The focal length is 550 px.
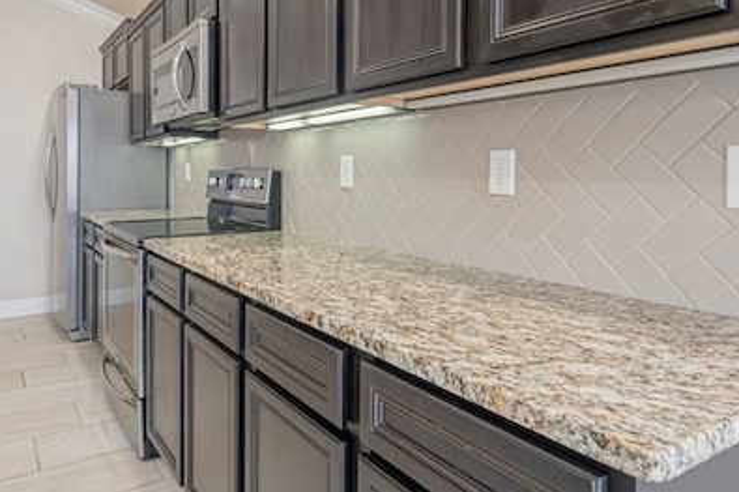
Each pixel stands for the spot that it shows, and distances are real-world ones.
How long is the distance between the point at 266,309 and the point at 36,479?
4.82ft

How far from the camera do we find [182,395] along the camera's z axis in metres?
1.77

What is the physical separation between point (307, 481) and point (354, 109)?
1075 mm

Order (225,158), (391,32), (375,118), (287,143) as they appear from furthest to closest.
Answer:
(225,158) → (287,143) → (375,118) → (391,32)

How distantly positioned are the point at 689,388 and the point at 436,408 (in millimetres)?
314

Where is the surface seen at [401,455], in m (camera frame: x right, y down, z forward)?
(0.04, 0.33, 0.92)

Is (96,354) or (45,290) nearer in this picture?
(96,354)

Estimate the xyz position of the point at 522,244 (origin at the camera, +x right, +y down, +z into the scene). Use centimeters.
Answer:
(38, -1, 145)

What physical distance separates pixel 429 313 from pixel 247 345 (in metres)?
0.51

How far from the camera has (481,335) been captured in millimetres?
952

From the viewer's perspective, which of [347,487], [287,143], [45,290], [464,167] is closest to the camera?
[347,487]

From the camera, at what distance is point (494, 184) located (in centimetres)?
150

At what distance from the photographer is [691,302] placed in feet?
3.80

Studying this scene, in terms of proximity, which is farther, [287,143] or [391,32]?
[287,143]

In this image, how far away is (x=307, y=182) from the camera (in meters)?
2.27

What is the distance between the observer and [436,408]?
0.83 metres

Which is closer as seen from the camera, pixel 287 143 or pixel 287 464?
pixel 287 464

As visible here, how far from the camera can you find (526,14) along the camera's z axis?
103 centimetres

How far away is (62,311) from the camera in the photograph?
3.74m

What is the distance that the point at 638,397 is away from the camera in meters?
0.72

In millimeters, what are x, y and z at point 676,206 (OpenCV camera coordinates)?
(592, -83, 1162)

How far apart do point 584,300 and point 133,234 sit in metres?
1.71

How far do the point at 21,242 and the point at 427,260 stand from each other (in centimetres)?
389
